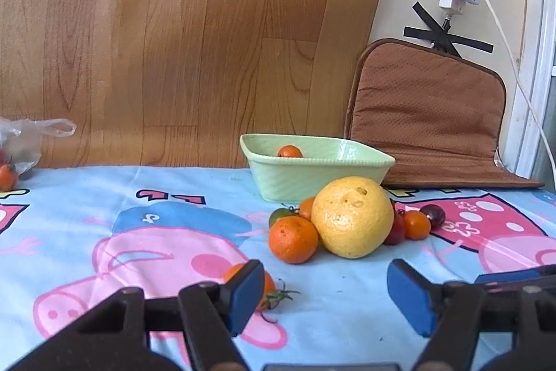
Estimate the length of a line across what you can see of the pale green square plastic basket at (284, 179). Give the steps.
Physical span: about 15.5 cm
Opposite edges: (250, 167), (386, 173)
Span in pixels = sqrt((386 - 250)^2 + (173 - 167)^2) = 136 px
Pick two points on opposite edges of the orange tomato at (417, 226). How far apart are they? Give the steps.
Physical span: about 2.8 cm
Opposite edges: (415, 210), (420, 240)
Span in pixels = sqrt((420 - 415)^2 + (240 - 210)^2) = 30 px
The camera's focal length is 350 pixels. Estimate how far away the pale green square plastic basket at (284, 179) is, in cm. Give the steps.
Distance = focal length * physical span / span in pixels = 350 * 15.5 / 136 = 39.9 cm
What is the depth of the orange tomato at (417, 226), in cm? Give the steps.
Distance = focal length * physical span / span in pixels = 350 * 2.8 / 30 = 32.7 cm
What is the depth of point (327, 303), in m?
0.224
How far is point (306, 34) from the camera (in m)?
0.513
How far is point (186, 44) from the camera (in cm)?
45.4
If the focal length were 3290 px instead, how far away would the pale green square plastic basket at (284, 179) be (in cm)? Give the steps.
Distance = focal length * physical span / span in pixels = 3290 * 15.5 / 136 = 375.0 cm
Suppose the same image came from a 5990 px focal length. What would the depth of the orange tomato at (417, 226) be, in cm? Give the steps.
Distance = focal length * physical span / span in pixels = 5990 * 2.8 / 30 = 559.1 cm
